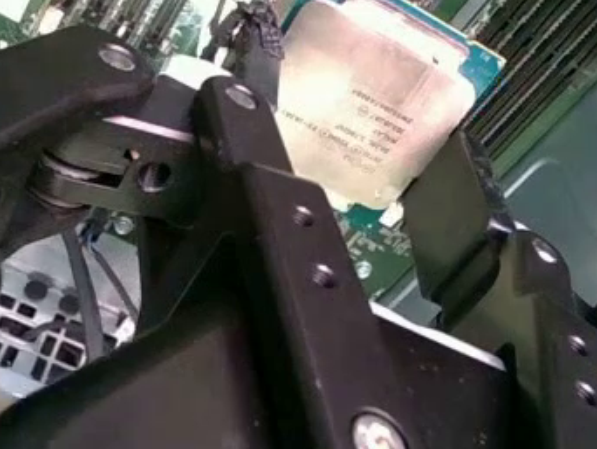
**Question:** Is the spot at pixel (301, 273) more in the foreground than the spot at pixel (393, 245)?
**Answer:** yes

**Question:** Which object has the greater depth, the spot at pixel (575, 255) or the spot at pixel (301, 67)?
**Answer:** the spot at pixel (575, 255)

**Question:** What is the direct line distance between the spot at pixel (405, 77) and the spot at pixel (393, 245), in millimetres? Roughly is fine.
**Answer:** 150 mm

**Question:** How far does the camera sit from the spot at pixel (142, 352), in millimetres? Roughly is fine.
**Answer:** 71 mm

